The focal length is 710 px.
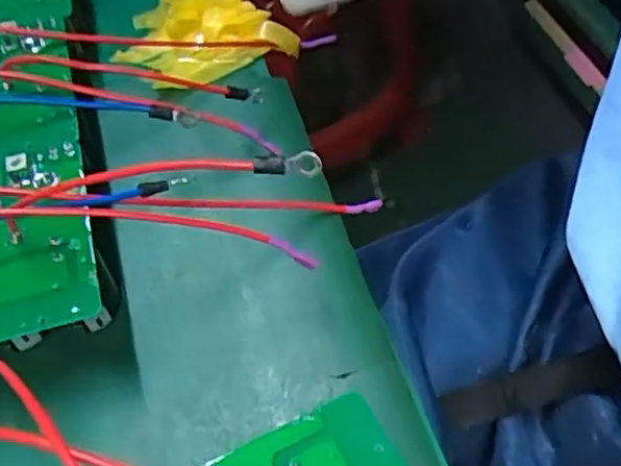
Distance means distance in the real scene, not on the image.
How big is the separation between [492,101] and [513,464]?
1308 millimetres

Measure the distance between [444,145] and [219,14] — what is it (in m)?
1.232

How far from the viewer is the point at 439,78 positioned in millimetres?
1470

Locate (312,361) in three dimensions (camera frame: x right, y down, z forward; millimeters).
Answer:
(1, 65, 359)

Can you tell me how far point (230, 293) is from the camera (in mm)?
386

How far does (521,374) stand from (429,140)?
121.9 cm

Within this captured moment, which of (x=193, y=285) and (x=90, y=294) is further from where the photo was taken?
(x=193, y=285)

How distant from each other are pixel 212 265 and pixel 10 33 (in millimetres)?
180

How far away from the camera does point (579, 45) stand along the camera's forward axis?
1324mm

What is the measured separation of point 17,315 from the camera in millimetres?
321

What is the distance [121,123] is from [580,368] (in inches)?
12.35

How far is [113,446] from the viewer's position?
1.132 feet

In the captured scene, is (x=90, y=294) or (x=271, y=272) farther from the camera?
(x=271, y=272)

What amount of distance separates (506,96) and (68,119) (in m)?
1.438

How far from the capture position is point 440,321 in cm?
47.7

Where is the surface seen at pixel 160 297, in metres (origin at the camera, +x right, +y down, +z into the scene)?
(-0.082, 0.036, 0.393)

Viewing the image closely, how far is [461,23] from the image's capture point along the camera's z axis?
1.401 m

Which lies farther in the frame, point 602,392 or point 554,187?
point 554,187

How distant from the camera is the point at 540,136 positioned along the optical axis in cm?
180.8

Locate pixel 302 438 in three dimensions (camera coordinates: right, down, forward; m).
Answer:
(-0.003, 0.082, 0.284)

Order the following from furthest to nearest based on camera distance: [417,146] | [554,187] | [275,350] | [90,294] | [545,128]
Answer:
[545,128]
[417,146]
[554,187]
[275,350]
[90,294]

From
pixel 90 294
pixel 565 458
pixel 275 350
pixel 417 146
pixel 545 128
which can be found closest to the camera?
pixel 90 294

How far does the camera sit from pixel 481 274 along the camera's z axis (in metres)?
0.485
